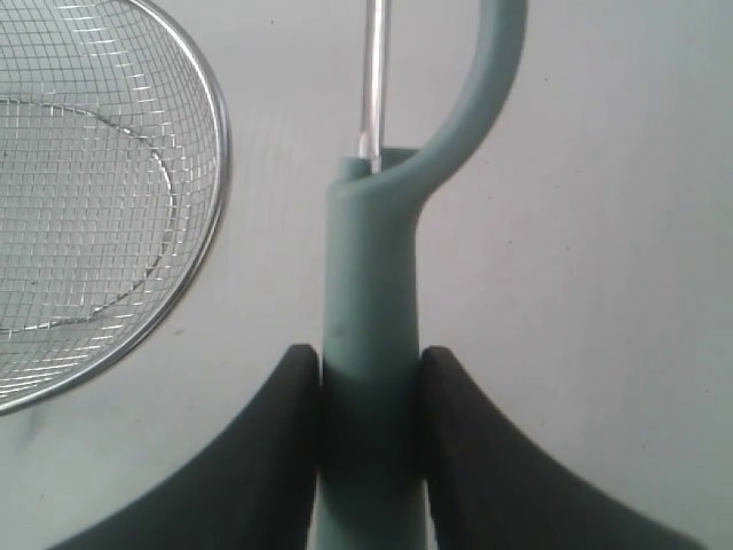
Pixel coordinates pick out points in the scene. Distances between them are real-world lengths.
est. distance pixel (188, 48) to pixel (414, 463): 227mm
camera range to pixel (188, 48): 252mm
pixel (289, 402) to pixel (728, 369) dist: 240mm
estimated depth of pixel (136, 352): 279mm
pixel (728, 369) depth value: 253mm
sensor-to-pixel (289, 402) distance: 90mm
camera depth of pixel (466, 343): 266mm
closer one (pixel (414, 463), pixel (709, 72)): pixel (414, 463)
